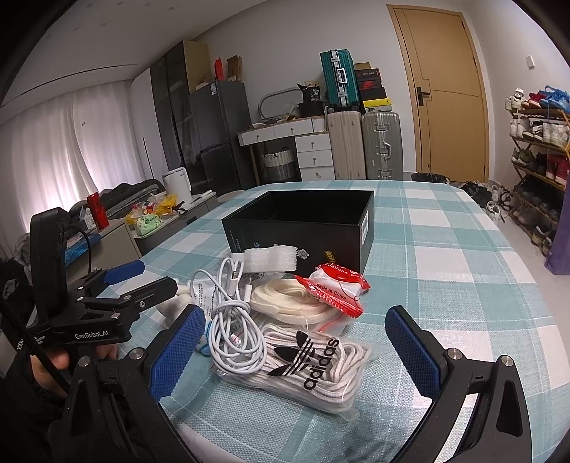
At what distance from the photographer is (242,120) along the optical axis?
7.408ft

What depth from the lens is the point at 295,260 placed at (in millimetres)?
200

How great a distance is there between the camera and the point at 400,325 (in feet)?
0.290

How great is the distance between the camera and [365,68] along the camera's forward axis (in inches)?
59.20

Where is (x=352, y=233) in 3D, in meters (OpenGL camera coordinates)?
(0.054, 0.013, -0.203)

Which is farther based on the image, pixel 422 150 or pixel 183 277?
pixel 422 150

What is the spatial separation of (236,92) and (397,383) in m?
2.855

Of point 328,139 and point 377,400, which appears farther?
point 328,139

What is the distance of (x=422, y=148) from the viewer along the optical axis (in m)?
1.905

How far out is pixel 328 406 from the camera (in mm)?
110

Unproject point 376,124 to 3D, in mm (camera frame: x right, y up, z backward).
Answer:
(690, 1052, -1573)

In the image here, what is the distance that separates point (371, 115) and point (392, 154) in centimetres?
38.5

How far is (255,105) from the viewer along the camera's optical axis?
7.389 ft

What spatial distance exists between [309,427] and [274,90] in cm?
277.7

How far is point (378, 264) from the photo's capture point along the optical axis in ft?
0.855

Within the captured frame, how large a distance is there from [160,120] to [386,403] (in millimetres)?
3533

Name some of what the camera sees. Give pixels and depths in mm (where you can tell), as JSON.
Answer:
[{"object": "open black box", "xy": [306, 221]}, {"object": "coiled white cable", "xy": [234, 331]}, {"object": "red packet", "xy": [335, 285], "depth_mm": 180}]

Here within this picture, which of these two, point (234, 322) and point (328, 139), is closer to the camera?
point (234, 322)
